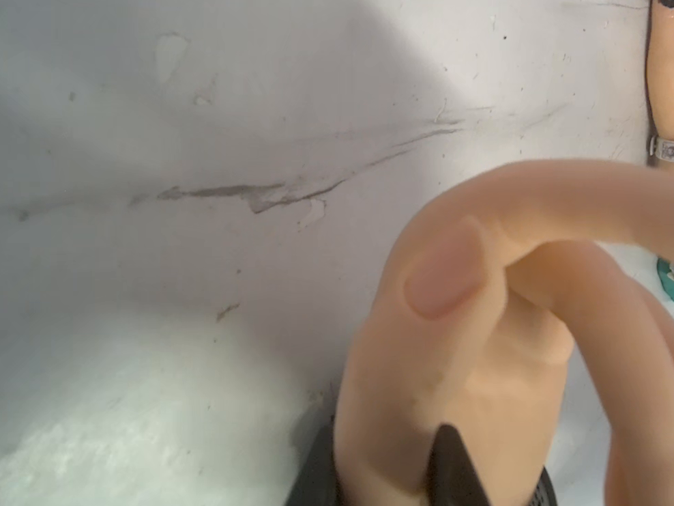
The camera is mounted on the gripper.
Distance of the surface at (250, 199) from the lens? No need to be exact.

125 millimetres

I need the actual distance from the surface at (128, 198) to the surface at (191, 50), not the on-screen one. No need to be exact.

34 millimetres

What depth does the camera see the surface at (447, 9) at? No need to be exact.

157 millimetres

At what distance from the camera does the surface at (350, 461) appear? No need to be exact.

81 millimetres

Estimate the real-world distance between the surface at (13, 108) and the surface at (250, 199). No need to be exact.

52 millimetres

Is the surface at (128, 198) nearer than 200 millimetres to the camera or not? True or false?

True

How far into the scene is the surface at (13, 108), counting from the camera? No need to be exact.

90 millimetres

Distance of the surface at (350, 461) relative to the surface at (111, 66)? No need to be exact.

85 millimetres

